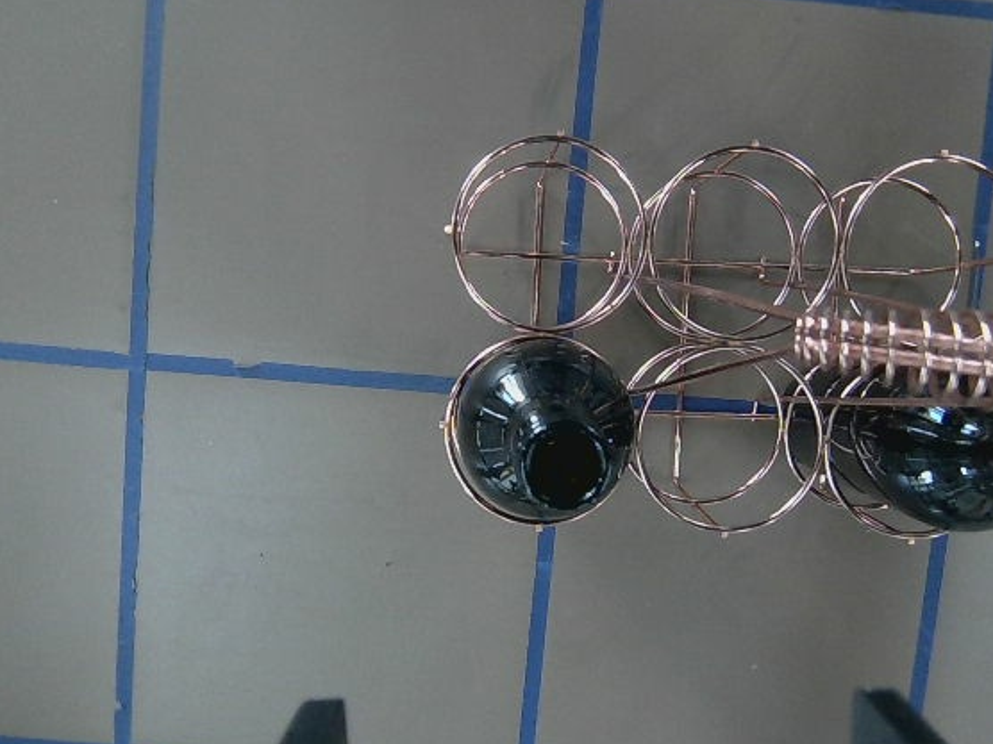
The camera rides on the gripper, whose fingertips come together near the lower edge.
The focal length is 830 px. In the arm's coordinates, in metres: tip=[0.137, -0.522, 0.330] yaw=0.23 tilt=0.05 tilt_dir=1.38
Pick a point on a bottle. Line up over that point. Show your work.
Bottle: at (542, 420)
Where the gripper would land: (543, 478)
Offset right in the image ≈ -0.007 m
Offset up in the image ≈ 0.051 m
Image right, in the arm's axes = (cos(yaw), sin(yaw)) = (cos(0.23), sin(0.23)) = (0.974, 0.228)
Image up, in the arm's axes = (-sin(yaw), cos(yaw)) = (-0.228, 0.974)
Move = offset right * image right + offset up * image up = -0.007 * (0.974, 0.228) + 0.051 * (-0.228, 0.974) = (-0.018, 0.048) m
Goal = tip + move = (0.137, -0.522) + (-0.018, 0.048) = (0.119, -0.474) m
Length of the move = sqrt((-0.018)^2 + 0.048^2) = 0.051 m
Lined up before moving (within 0.02 m)? 0.051 >= 0.02, so no
